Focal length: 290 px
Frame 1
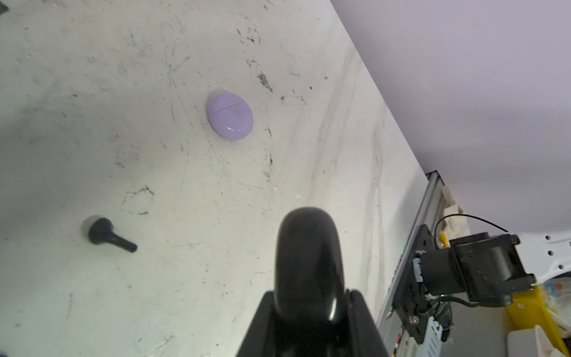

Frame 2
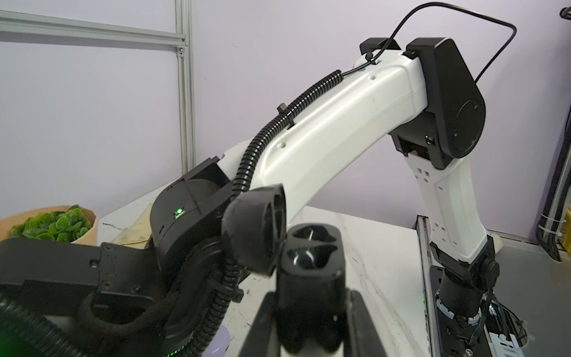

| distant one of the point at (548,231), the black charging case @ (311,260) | The point at (548,231) |
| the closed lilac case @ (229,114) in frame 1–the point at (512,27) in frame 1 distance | 58.0 centimeters |
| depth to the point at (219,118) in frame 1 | 30.0 centimeters |
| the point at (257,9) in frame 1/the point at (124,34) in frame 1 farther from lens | The point at (257,9) in frame 1 |
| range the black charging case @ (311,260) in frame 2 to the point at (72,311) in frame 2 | 15.9 centimeters |
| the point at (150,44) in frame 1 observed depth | 29.2 centimeters |
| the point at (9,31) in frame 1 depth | 22.1 centimeters |
